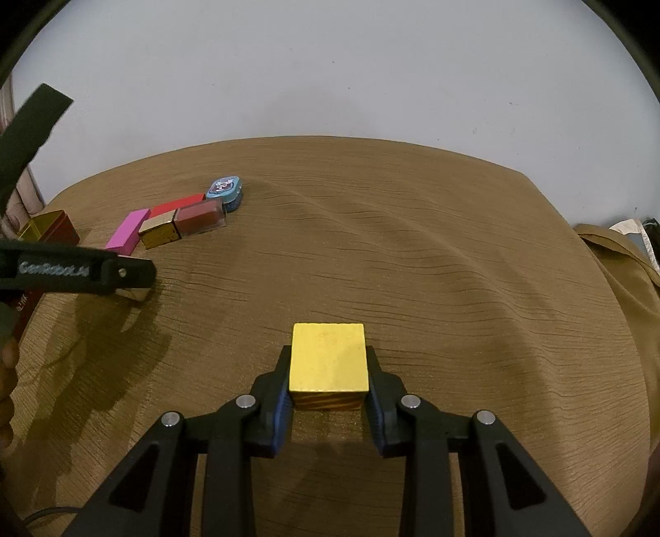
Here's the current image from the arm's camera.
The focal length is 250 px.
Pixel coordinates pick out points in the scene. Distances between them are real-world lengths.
Input: Give an estimate of the distance between point (x=389, y=476) and point (x=466, y=392).
Output: I'd say 59 mm.
Input: Is point (x=417, y=466) farther from the camera than point (x=365, y=438)?
Output: no
Input: camera to point (x=389, y=476) distance pls
Output: 85 mm, roughly.
Input: How far apart are point (x=401, y=481) and point (x=417, y=466) in real space, point to point?
Output: approx 56 mm
Input: From this vantage point, how far off is point (x=401, y=481)?
Output: About 84 mm.
Input: Quick one: depth of point (x=163, y=409)?
Output: Maybe 102 mm.
Input: Can you tell if point (x=441, y=84) is more than 110 mm away from the camera?
Output: yes
